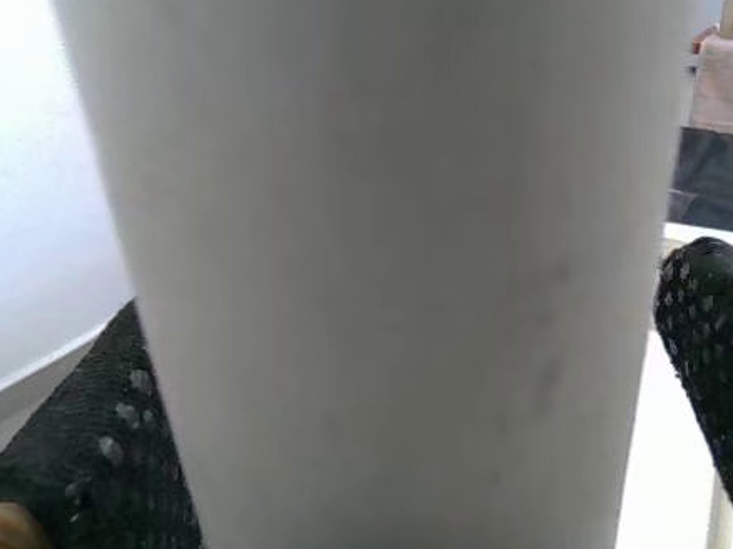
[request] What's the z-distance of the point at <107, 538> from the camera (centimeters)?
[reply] About 6.3 cm.
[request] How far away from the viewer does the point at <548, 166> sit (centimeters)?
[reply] 4.7 cm from the camera.
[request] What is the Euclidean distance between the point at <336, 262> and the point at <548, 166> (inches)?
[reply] About 0.7 in, straight-line.
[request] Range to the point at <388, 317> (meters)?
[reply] It's 0.051 m away.
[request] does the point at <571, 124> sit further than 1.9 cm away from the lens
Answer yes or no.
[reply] Yes.
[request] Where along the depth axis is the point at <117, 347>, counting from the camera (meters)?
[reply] Its depth is about 0.076 m.
